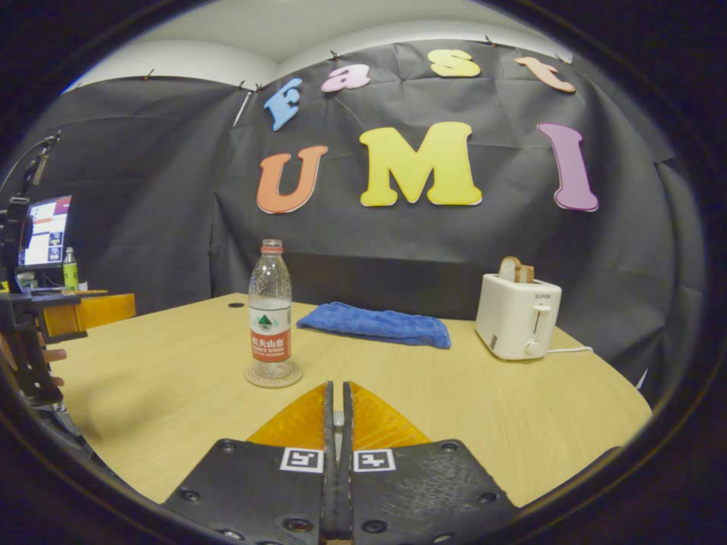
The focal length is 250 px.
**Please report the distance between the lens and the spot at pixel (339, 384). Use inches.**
13.0 in

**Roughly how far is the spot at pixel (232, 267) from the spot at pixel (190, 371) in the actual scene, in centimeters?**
73.3 cm

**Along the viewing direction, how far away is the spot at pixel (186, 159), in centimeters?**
75.6 cm

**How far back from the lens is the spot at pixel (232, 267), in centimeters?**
93.4 cm

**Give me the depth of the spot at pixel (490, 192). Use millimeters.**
564 mm

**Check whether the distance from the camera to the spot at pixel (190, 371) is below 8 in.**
No

